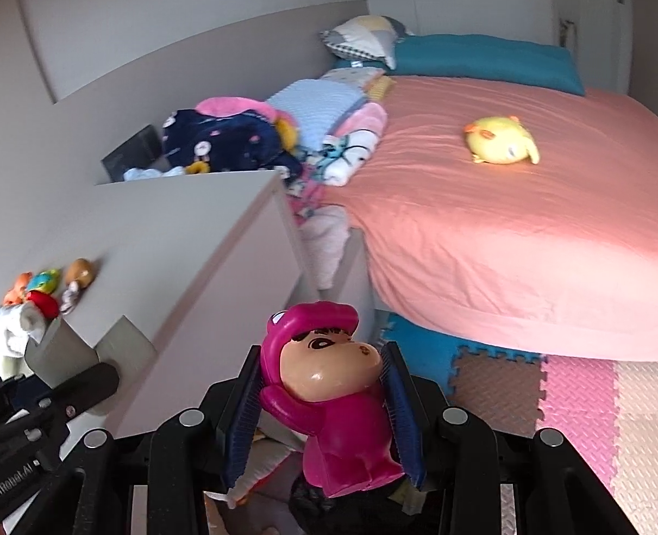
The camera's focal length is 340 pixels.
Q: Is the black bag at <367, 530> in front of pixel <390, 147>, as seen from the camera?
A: yep
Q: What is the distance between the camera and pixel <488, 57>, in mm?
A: 1346mm
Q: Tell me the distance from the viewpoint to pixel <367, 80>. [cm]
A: 130.5cm
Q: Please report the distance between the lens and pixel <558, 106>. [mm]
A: 1101mm
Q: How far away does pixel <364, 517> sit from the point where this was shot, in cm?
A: 62.7cm
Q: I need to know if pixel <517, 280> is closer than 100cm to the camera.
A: yep
